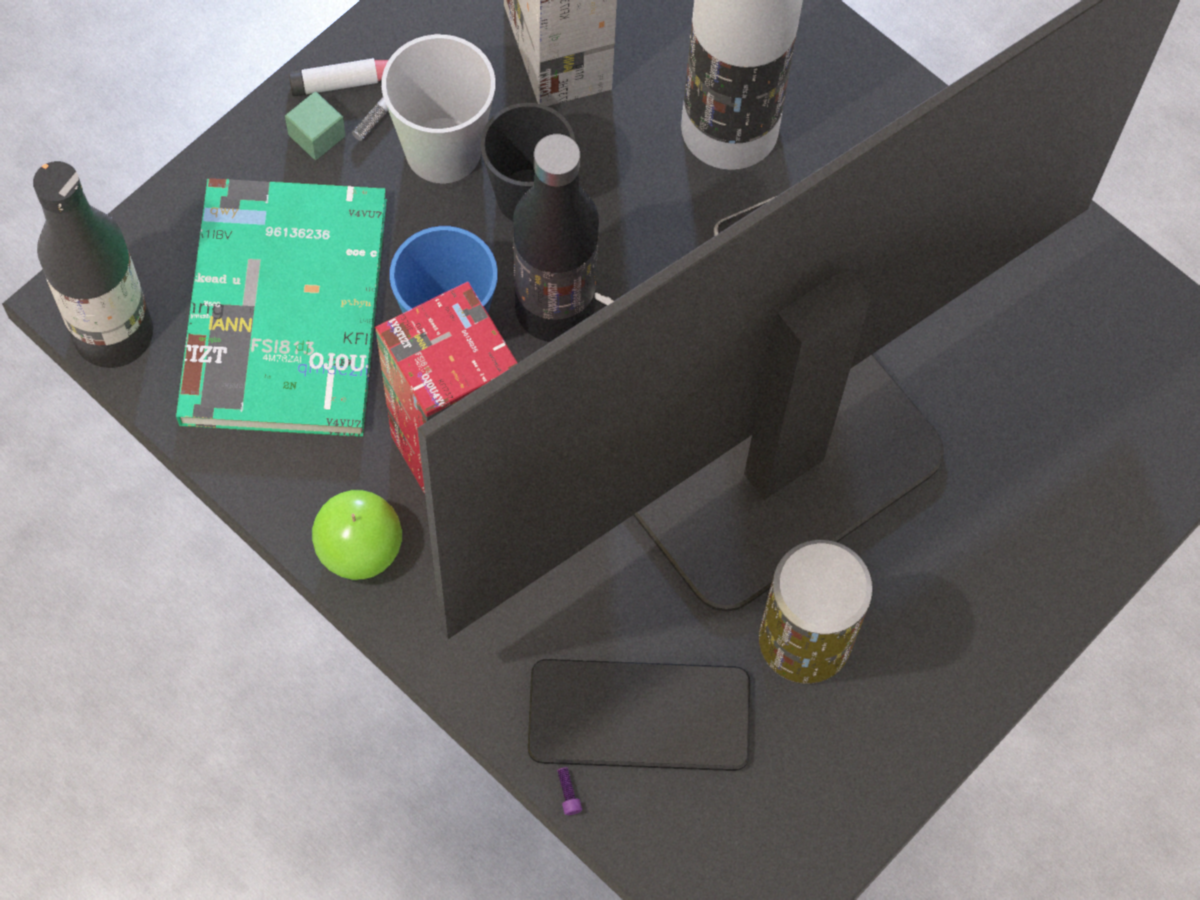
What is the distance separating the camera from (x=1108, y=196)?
287.5 cm

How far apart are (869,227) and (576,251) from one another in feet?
0.857

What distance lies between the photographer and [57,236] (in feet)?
5.353

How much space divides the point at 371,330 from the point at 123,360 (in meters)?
0.184

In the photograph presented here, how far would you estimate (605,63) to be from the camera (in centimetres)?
185.3

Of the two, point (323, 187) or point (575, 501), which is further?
point (323, 187)

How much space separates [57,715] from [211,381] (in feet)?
3.103

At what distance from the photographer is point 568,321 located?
5.834ft

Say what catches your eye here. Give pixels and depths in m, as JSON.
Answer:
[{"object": "bottle", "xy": [555, 244], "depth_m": 1.671}, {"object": "phone", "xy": [639, 715], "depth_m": 1.690}]

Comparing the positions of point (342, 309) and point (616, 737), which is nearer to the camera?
point (616, 737)

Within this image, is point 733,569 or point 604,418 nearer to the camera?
point 604,418

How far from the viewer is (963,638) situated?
172.6 cm

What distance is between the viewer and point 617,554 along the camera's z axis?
5.724 feet

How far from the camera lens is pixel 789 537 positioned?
174.2 cm

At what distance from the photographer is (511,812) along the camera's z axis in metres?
2.573

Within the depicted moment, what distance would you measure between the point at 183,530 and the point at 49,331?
2.965 feet

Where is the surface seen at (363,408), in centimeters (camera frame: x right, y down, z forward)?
(-17.4, -3.1, 178.2)

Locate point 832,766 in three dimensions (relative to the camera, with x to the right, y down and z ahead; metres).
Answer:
(0.162, 0.221, 1.688)
